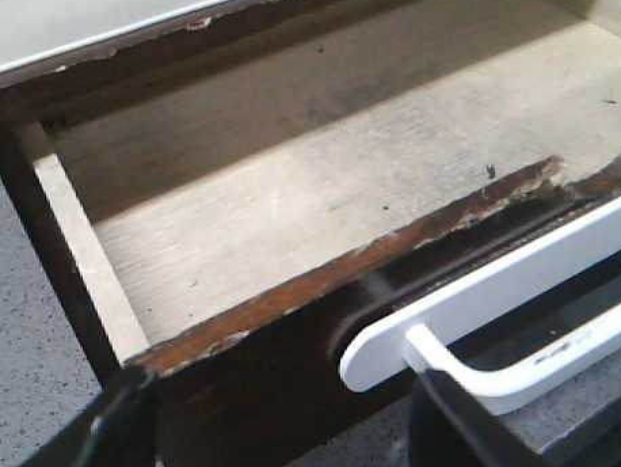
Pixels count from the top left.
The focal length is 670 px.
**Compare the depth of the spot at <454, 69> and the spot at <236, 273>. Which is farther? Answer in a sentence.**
I'd go with the spot at <454, 69>.

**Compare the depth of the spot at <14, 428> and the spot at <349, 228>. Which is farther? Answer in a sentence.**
I'd go with the spot at <14, 428>.

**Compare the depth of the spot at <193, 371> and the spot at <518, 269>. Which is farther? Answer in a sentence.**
I'd go with the spot at <518, 269>.

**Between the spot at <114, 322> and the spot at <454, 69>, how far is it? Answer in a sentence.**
It comes to 10.1 inches.

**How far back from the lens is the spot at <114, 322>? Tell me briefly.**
7.2 inches from the camera.

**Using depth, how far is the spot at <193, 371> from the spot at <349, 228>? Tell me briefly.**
5.6 inches

